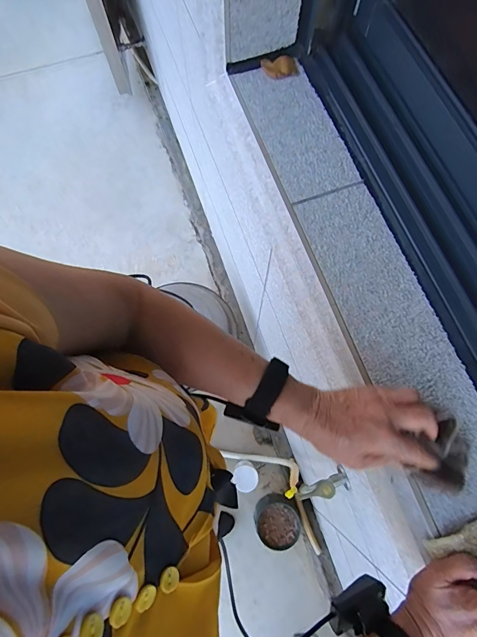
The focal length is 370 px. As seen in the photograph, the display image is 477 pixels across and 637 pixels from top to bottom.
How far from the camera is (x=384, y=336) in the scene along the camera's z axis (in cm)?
47.1

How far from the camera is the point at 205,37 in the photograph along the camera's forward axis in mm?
629

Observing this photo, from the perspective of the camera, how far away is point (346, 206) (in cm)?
52.5

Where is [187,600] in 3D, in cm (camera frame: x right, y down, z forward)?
(-3.1, 17.3, 22.7)

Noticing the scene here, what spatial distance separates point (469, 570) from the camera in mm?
377

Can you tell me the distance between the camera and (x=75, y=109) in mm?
1746

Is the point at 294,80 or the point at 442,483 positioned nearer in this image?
the point at 442,483

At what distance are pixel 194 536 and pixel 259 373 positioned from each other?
0.19 metres

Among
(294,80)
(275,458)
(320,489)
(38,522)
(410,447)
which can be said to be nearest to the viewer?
(38,522)

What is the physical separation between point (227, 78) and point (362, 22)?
21.9 cm

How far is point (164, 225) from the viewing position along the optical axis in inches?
60.81

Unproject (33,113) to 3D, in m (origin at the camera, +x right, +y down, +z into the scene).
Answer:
(-0.921, -0.924, 1.653)

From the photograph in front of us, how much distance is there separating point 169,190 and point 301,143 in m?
1.10

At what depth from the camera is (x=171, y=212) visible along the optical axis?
1.55 m

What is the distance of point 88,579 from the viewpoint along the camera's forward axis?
174 millimetres

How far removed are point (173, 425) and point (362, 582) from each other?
1.142 ft

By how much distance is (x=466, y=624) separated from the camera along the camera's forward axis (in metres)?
0.36

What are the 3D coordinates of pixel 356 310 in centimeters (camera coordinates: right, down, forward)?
(15.6, -1.1, 48.1)

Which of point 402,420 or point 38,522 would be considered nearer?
point 38,522

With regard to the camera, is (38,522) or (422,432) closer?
(38,522)

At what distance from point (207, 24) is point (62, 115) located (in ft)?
4.60

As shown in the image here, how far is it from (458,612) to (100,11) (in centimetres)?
232.9

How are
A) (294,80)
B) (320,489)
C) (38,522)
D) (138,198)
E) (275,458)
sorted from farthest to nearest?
(138,198) > (275,458) > (320,489) > (294,80) > (38,522)
